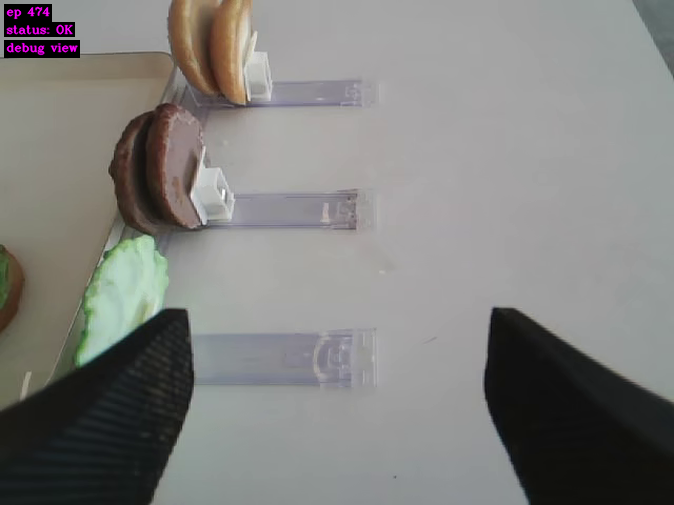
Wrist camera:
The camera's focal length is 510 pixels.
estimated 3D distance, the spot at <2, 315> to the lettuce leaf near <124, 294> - 14cm
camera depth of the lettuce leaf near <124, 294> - 28cm
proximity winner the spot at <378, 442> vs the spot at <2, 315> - the spot at <378, 442>
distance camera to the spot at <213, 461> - 30cm
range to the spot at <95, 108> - 51cm
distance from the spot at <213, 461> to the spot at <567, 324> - 24cm
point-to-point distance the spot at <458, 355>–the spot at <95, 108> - 41cm
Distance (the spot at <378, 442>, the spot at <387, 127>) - 27cm
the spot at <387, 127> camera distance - 47cm
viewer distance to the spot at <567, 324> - 34cm
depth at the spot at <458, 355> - 33cm
